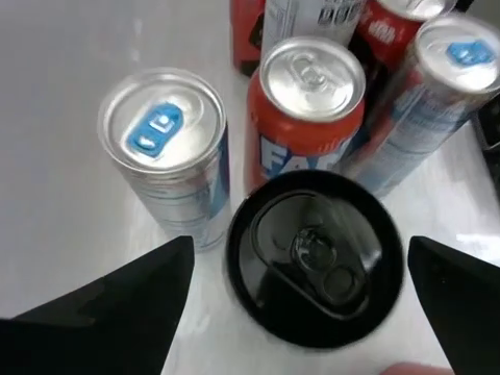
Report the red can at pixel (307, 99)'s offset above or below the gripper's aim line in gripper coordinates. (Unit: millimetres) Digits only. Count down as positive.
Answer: -41
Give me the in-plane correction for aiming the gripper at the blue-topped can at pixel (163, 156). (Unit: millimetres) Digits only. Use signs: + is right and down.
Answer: (-52, -22)
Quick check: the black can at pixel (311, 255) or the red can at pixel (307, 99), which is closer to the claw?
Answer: black can
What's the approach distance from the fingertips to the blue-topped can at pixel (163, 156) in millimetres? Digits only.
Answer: 35
